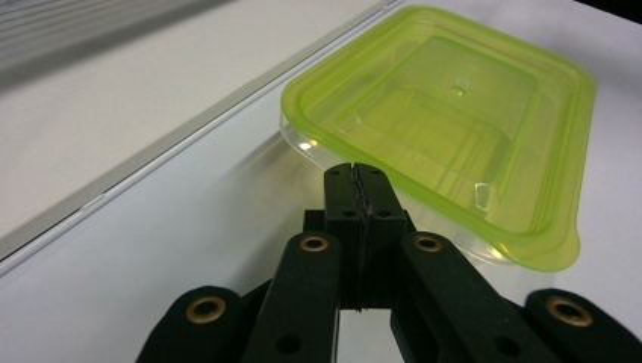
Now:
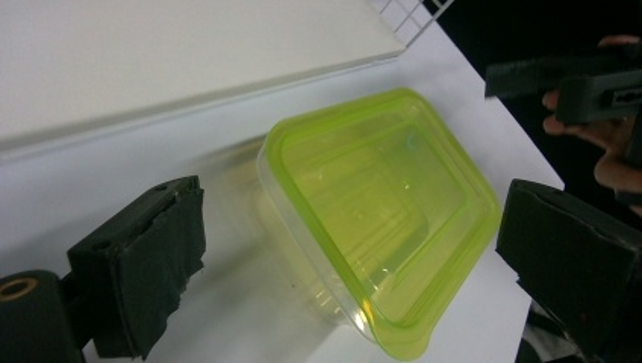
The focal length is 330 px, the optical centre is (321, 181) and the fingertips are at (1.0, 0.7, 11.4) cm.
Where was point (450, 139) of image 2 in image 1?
[483, 30]
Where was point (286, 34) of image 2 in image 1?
[286, 21]
